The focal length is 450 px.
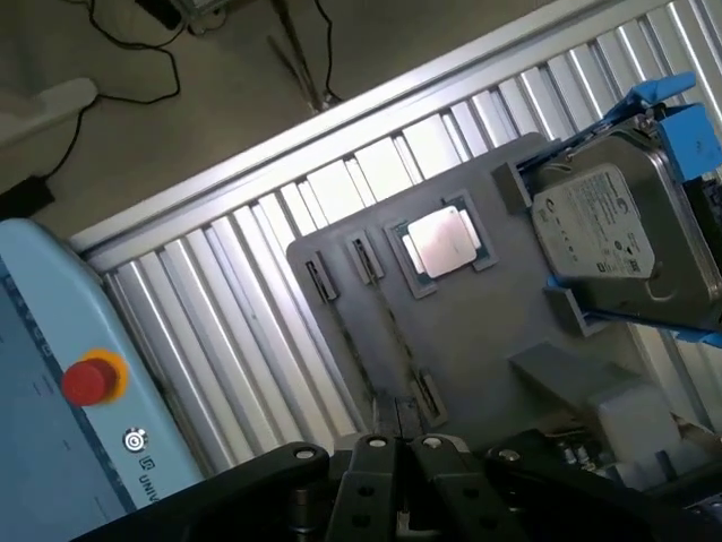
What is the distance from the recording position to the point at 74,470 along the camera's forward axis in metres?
0.307

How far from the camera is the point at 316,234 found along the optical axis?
1.084ft

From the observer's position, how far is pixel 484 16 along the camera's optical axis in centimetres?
115.0

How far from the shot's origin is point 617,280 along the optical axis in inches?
9.60

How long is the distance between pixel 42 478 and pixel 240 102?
1.069 metres

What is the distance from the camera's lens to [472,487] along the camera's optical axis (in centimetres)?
8.5

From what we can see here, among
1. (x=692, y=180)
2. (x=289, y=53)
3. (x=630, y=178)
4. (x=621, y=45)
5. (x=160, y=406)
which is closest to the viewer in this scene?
(x=692, y=180)

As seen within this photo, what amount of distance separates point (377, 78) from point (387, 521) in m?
1.210

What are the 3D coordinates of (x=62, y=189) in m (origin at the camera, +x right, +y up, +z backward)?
(-0.817, 0.223, -1.207)

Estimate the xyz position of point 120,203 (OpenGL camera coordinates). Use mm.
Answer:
(-653, 184, -1200)

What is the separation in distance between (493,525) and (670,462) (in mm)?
353

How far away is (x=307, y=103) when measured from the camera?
118.1cm

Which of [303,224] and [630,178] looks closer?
[630,178]

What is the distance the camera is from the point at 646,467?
1.100ft

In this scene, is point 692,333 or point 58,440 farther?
point 58,440

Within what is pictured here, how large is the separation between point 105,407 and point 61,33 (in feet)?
4.355

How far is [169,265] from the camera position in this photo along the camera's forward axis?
34.9 centimetres
